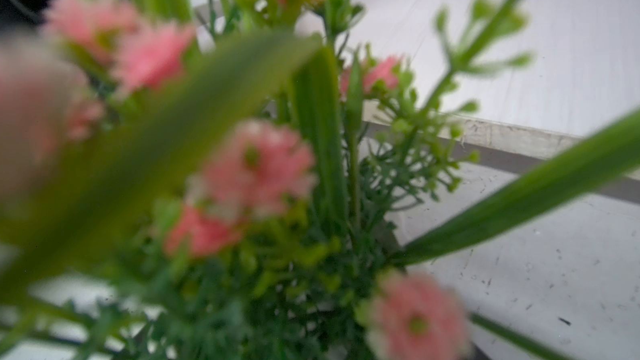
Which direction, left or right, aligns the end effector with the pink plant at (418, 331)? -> Right.
